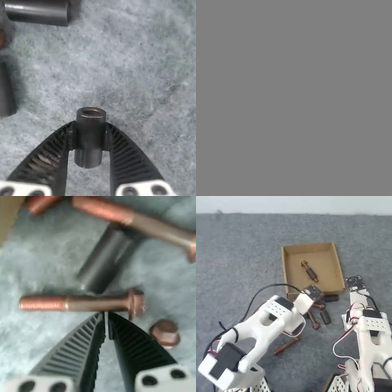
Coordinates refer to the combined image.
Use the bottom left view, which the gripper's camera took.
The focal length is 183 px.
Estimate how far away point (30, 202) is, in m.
0.094
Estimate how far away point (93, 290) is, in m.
0.108
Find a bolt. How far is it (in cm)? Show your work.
Location: (85, 303)
Edge pixels: (28, 310), (144, 302)
Size in pixels = sqrt((144 - 28)^2 + (310 - 302)^2) = 116 px
Physical size ≈ 7.5 cm
Distance from the camera = focal length * physical size / size in pixels = 183 * 7.5 / 116 = 11.8 cm
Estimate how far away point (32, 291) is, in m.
0.119
